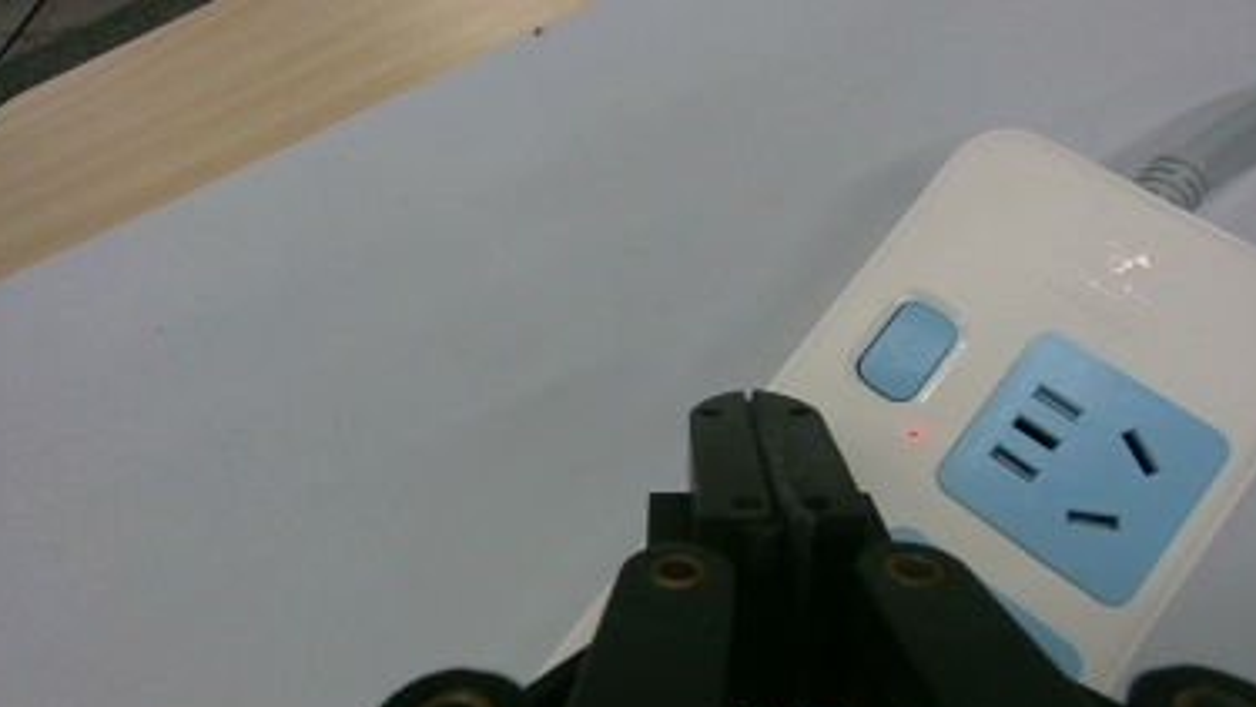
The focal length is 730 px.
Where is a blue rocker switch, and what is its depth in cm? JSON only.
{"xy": [905, 350], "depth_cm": 12.7}
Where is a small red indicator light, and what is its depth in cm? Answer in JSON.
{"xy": [912, 433], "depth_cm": 12.2}
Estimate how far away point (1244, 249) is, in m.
0.12
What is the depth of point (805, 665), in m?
0.08
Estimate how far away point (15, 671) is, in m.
0.17
